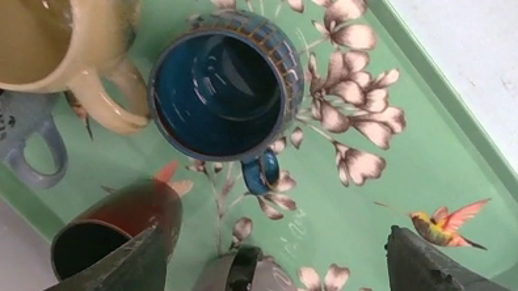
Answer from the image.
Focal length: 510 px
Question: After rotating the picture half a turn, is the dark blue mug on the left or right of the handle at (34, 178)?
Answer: left

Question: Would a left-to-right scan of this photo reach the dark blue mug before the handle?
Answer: no

